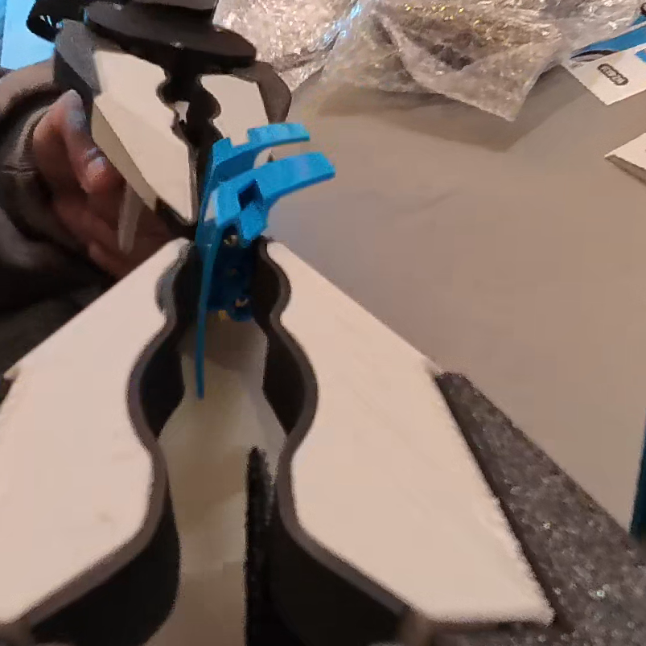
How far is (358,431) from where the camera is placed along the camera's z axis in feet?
0.284

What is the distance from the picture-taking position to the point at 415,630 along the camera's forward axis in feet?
0.214

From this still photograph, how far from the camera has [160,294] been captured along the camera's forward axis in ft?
0.362

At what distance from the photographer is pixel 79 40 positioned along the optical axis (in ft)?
0.749

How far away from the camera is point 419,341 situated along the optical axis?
0.258 metres

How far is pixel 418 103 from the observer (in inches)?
14.28

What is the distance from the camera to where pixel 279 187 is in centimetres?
12.7
